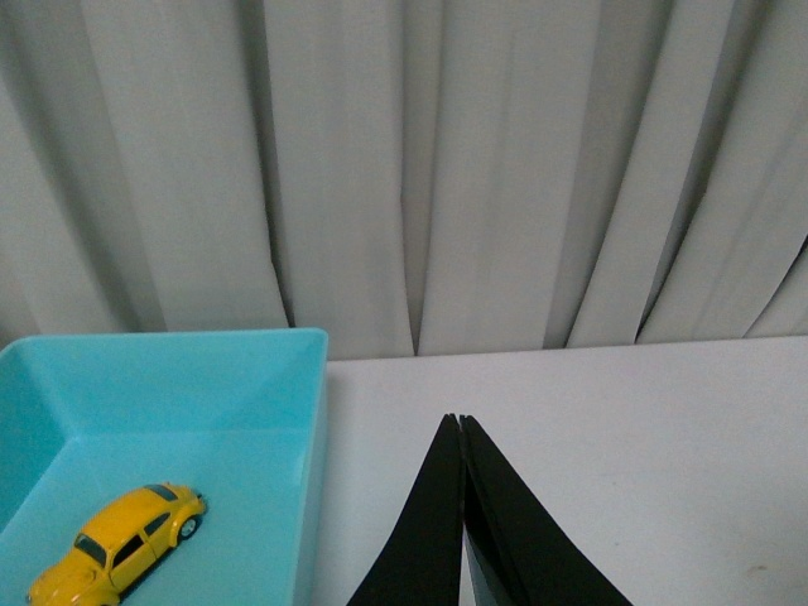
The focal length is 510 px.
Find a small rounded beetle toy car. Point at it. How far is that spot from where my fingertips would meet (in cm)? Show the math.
Where the fingertips would meet: pixel (447, 416), depth ~ 10.2 cm
Small rounded beetle toy car: pixel (120, 543), depth ~ 30.3 cm
Forward = object depth - fingertip depth = 30.3 - 10.2 = 20.1 cm
Right of the fingertips ~ -18.1 cm
Down from the fingertips ~ 12.0 cm
Straight-line distance = sqrt(forward**2 + right**2 + down**2) = sqrt(20.1**2 + (-18.1)**2 + 12.0**2) = 29.6 cm
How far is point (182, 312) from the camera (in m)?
0.48
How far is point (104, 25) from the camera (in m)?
0.34
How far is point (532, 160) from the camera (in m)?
0.41
